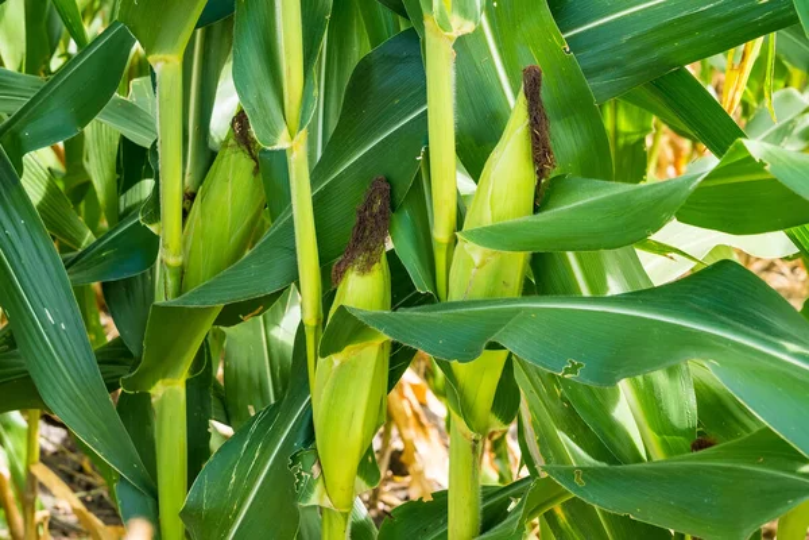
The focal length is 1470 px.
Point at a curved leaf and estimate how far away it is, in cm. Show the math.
Pixel: (115, 254)
Edges: (68, 276), (154, 234)
Size in pixels = sqrt((154 - 68)^2 + (276 - 234)^2) = 96 px
Actual size ≈ 9.6 cm
Depth = focal length * actual size / size in pixels = 1470 * 9.6 / 96 = 147.0 cm
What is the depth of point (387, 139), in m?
1.307
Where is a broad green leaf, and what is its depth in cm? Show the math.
Pixel: (343, 172)
Edges: (216, 304), (421, 64)
Size in pixels = sqrt((421 - 216)^2 + (304 - 64)^2) = 316 px
Actual size ≈ 28.4 cm
Depth = focal length * actual size / size in pixels = 1470 * 28.4 / 316 = 132.1 cm
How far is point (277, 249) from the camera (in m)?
1.305
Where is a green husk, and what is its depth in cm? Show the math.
Pixel: (355, 365)
Edges: (333, 535), (379, 178)
Size in pixels = sqrt((379 - 333)^2 + (535 - 178)^2) = 360 px
Actual size ≈ 29.8 cm
Depth = focal length * actual size / size in pixels = 1470 * 29.8 / 360 = 121.7 cm
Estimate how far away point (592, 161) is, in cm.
124.1
